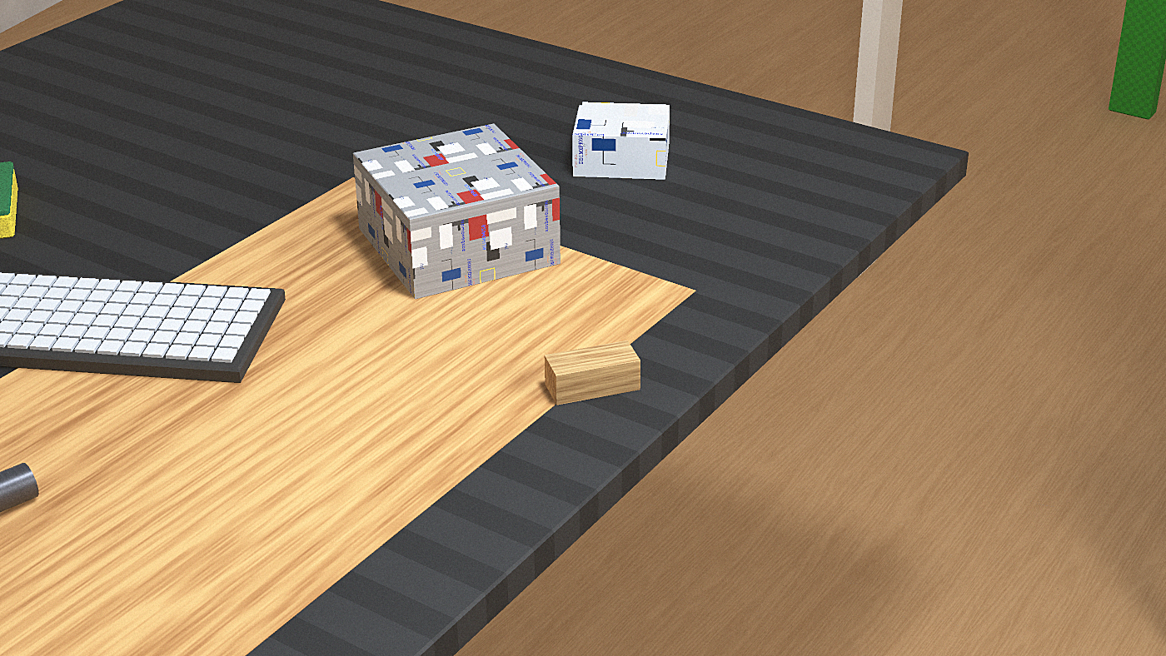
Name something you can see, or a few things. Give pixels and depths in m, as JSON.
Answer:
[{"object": "block", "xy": [592, 372], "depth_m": 1.348}]

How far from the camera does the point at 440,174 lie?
4.988ft

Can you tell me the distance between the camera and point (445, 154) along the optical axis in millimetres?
1554

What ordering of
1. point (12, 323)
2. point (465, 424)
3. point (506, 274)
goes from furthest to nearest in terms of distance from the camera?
point (506, 274), point (12, 323), point (465, 424)

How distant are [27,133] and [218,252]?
35.0 cm

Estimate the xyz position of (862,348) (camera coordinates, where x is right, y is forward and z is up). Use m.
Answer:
(0.490, 3.036, -0.036)

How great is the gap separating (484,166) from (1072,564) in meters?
1.372

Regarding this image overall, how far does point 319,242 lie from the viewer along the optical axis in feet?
5.181

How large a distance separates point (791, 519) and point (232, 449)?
145.6 centimetres

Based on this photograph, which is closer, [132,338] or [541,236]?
[132,338]

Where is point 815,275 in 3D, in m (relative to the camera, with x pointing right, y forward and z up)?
(0.205, 1.524, 0.047)

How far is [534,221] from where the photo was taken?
4.945ft

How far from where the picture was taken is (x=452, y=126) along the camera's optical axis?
1.791 metres

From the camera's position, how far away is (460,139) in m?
1.580

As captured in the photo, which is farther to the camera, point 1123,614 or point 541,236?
point 1123,614

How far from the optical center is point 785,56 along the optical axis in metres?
4.147

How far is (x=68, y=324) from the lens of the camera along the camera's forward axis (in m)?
1.434

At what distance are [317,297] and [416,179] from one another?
0.134 m
